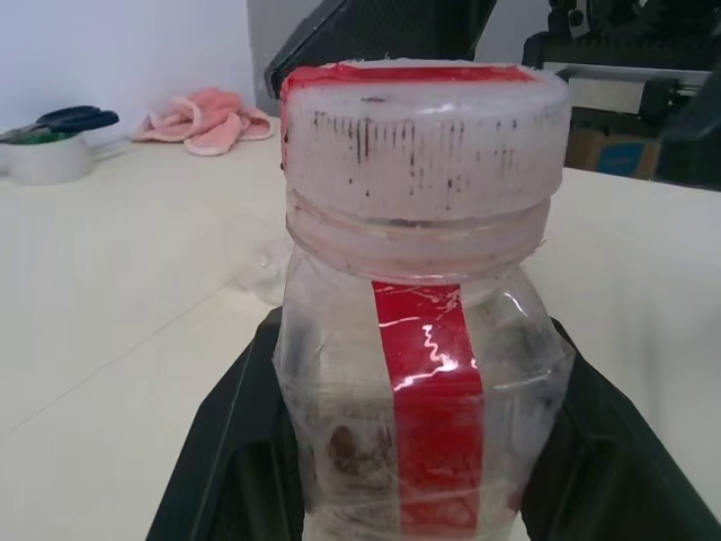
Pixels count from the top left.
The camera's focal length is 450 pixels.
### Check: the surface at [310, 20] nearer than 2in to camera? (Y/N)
N.

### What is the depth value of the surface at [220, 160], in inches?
Somewhere near 23.3in.

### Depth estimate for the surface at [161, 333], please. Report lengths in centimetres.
That's 29.9cm.

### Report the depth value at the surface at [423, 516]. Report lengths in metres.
About 0.064m from the camera.

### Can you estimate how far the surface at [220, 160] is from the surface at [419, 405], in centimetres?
59.3cm

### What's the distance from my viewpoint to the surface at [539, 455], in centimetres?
I'd say 6.5cm.

